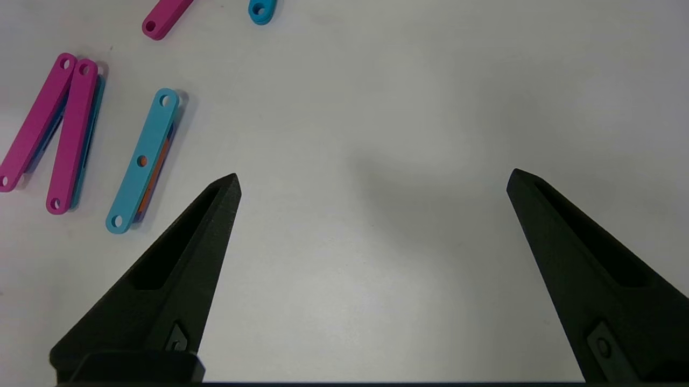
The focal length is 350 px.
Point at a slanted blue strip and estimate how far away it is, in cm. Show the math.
Pixel: (161, 113)
Endpoints: (115, 233), (171, 90)
Size in pixels = √((171 - 115)² + (233 - 90)²) = 154 px
Physical size ≈ 11.7 cm
Depth = focal length × physical size / size in pixels = 350 × 11.7 / 154 = 26.6 cm
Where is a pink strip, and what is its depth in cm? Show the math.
Pixel: (77, 109)
Endpoints: (56, 214), (88, 59)
Size in pixels = √((88 - 56)² + (214 - 59)²) = 158 px
Physical size ≈ 12.8 cm
Depth = focal length × physical size / size in pixels = 350 × 12.8 / 158 = 28.4 cm
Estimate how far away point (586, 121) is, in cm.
22.3
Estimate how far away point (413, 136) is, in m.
0.24
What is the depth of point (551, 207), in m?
0.10
